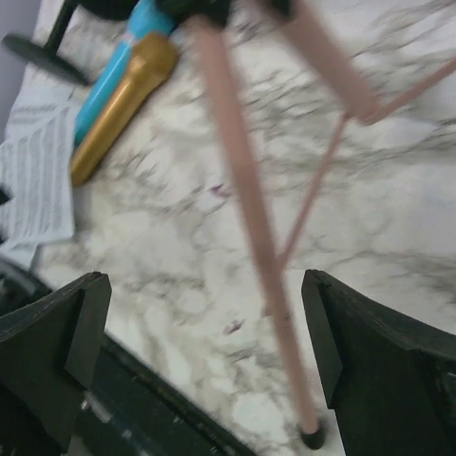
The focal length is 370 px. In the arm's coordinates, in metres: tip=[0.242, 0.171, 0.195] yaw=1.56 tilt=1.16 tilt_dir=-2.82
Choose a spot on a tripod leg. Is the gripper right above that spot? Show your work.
Tripod leg: pixel (285, 330)
Going straight down, the gripper lands at: (266, 282)
Gap right in the image ≈ -0.006 m (as if seen from straight overhead; perspective puts the point's pixel right of the landing spot)
Gap up in the image ≈ -0.025 m
Image right, in the arm's axes = (cos(yaw), sin(yaw)) = (cos(1.56), sin(1.56)) = (0.011, 1.000)
Image up, in the arm's axes = (-sin(yaw), cos(yaw)) = (-1.000, 0.011)
Move = gap right · image right + gap up · image up = -0.006 · (0.011, 1.000) + (-0.025) · (-1.000, 0.011) = (0.025, -0.006) m
New position = tip + move = (0.242, 0.171) + (0.025, -0.006) = (0.267, 0.165) m
Distance to move = √(0.025² + (-0.006)²) = 0.026 m
Lined up (within 0.02 m)? 0.026 ≥ 0.02, so no
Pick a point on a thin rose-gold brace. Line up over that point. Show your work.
Thin rose-gold brace: pixel (304, 32)
Going straight down, the gripper lands at: (266, 282)
Gap right in the image ≈ 0.038 m
Gap up in the image ≈ 0.109 m
Image right, in the arm's axes = (cos(yaw), sin(yaw)) = (cos(1.56), sin(1.56)) = (0.011, 1.000)
Image up, in the arm's axes = (-sin(yaw), cos(yaw)) = (-1.000, 0.011)
Move = gap right · image right + gap up · image up = 0.038 · (0.011, 1.000) + 0.109 · (-1.000, 0.011) = (-0.109, 0.039) m
New position = tip + move = (0.242, 0.171) + (-0.109, 0.039) = (0.133, 0.210) m
Distance to move = √((-0.109)² + 0.039²) = 0.116 m
Lined up to begin with (within 0.02 m)? 0.116 ≥ 0.02, so no
